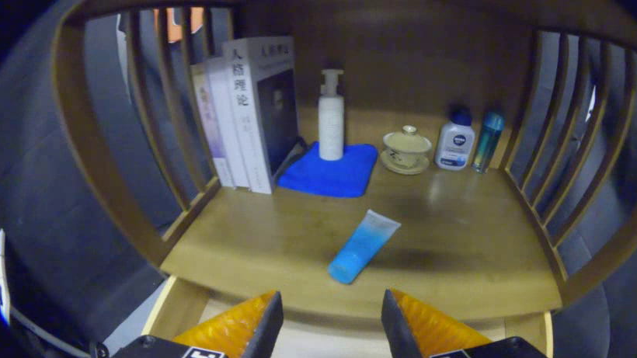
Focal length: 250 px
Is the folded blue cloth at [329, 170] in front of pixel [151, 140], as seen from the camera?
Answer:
no
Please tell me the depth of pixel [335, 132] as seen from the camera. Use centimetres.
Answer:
42.0 centimetres
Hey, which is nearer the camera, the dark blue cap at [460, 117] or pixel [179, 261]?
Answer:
pixel [179, 261]
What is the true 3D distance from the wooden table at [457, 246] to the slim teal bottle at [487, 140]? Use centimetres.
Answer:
25.1 centimetres
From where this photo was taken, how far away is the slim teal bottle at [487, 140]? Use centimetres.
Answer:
37.7 centimetres
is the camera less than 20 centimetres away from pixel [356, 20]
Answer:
no
